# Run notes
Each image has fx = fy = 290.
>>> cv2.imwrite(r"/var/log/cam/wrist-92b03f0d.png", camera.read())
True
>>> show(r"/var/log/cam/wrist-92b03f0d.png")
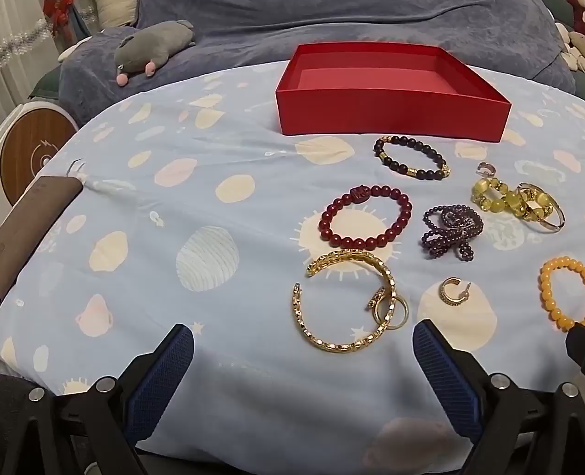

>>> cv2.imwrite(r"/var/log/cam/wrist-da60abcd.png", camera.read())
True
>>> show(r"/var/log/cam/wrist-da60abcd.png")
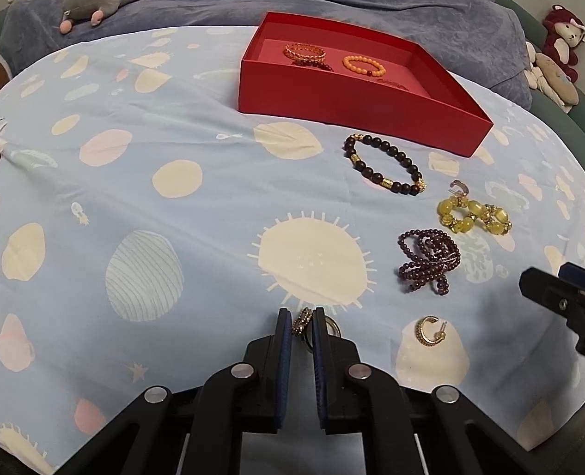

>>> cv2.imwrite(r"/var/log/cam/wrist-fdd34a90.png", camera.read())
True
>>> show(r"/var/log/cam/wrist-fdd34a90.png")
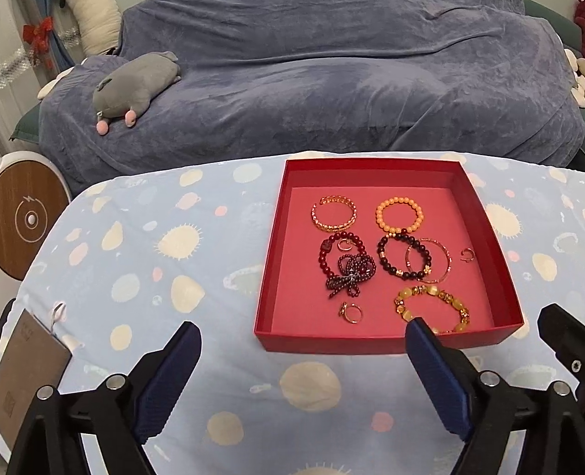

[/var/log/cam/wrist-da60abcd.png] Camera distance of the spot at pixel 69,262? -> Around 12.6 centimetres.
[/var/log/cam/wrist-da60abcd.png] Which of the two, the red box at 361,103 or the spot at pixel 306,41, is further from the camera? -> The spot at pixel 306,41.
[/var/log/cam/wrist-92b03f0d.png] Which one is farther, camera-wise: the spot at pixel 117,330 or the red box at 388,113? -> The red box at 388,113.
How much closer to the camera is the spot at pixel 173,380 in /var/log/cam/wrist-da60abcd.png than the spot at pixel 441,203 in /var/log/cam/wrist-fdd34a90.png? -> 23.8 centimetres.
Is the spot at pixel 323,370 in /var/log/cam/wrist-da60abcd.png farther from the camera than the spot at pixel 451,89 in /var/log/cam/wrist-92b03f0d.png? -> No.
